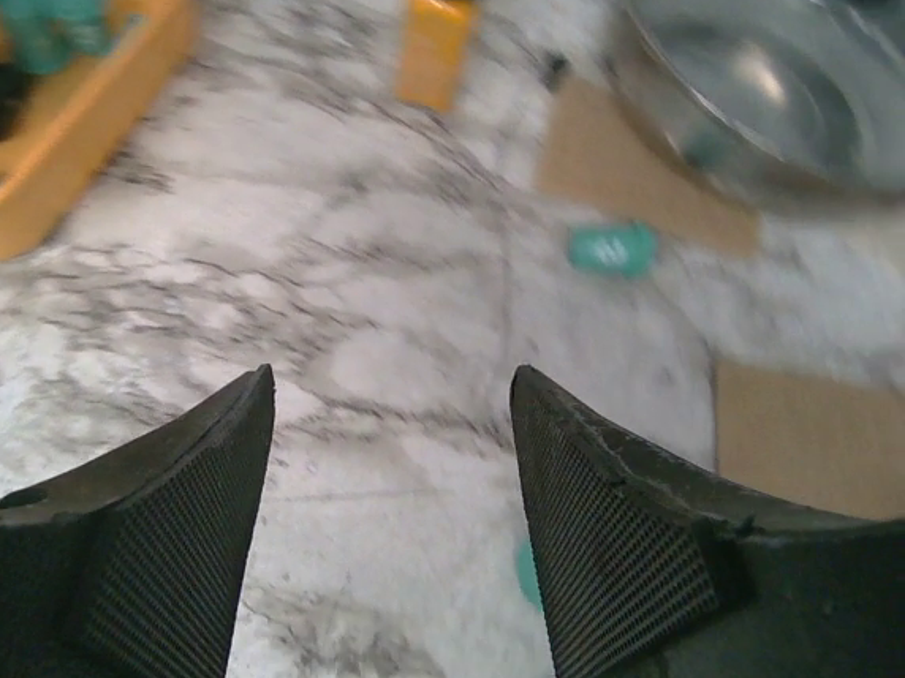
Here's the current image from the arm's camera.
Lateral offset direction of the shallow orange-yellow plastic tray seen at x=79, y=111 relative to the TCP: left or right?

left

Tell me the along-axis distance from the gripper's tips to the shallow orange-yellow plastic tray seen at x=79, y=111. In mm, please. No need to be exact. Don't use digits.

two hundred millimetres

